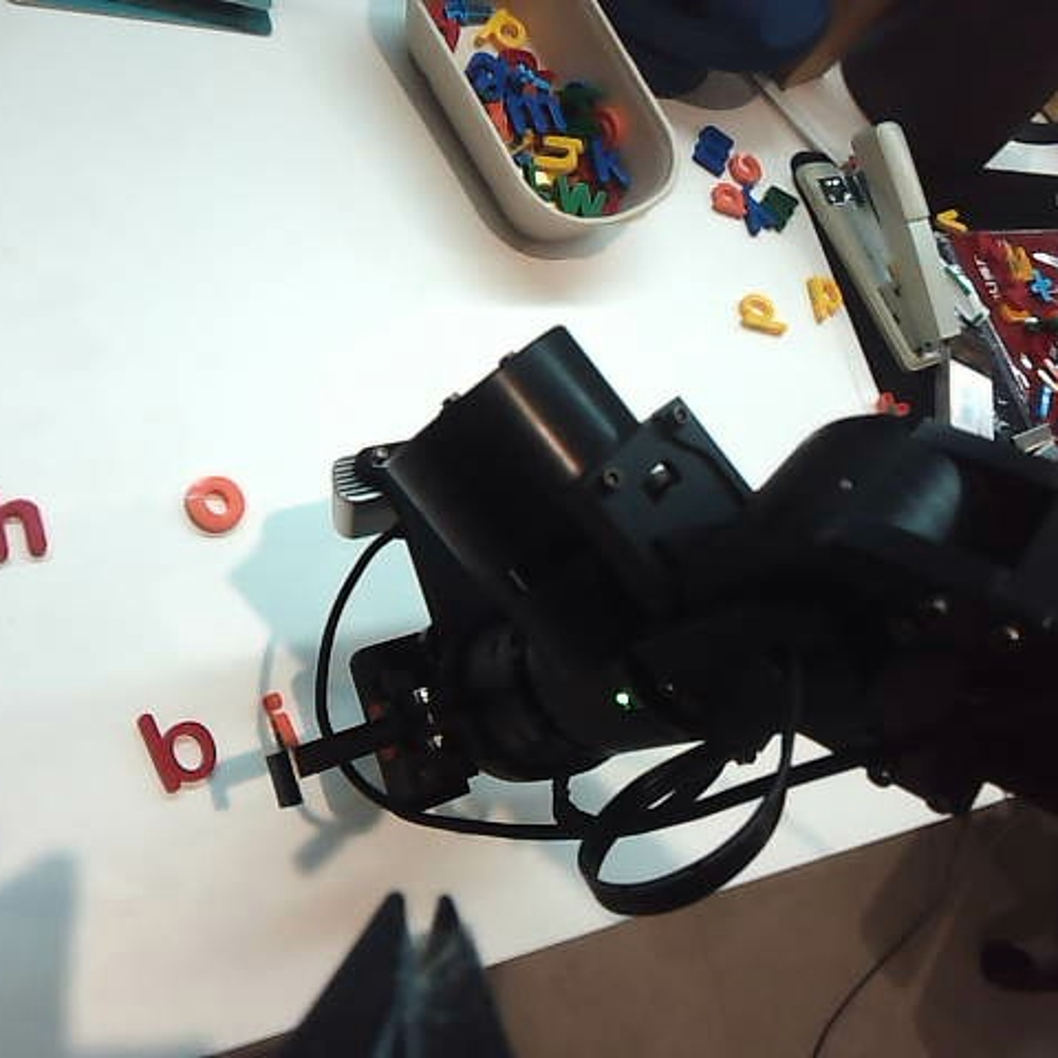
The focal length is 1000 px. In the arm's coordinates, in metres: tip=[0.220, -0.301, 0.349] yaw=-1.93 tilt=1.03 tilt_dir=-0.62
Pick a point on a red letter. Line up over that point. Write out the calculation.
Red letter: pixel (159, 743)
Spot straight below the gripper: (108, 1005)
Gap right in the image ≈ 0.000 m
Gap up in the image ≈ 0.092 m
Image right, in the arm's axes = (cos(yaw), sin(yaw)) = (cos(-1.93), sin(-1.93)) = (-0.352, -0.936)
Image up, in the arm's axes = (-sin(yaw), cos(yaw)) = (0.936, -0.352)
Move = gap right × image right + gap up × image up = 0.000 × (-0.352, -0.936) + 0.092 × (0.936, -0.352) = (0.086, -0.032) m
Goal = tip + move = (0.220, -0.301) + (0.086, -0.032) = (0.306, -0.333) m
Length of the move = √(0.086² + (-0.032)²) = 0.092 m
Lined up already (within 0.02 m)? 0.092 ≥ 0.02, so no
